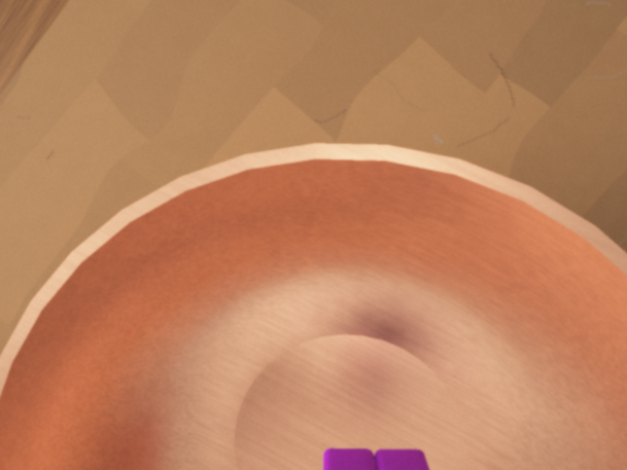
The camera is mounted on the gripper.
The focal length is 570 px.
Is the point at [184, 178] nearer to the camera than the point at [288, 50], or the other way round?
=> point at [184, 178]
Does the point at [153, 71] sit beyond the 7.5 centimetres mark from the camera?
=> yes
what is distance of the point at [340, 3] to the camera
I need it in cm. Digits only.
=> 15.6
For this image, determine the depth of the point at [356, 380]. I need it in cm. Digits only.
=> 15.8
Estimate the true distance between the point at [394, 382] and the point at [340, 3]. I need it in cm. Digits only.
=> 10.5
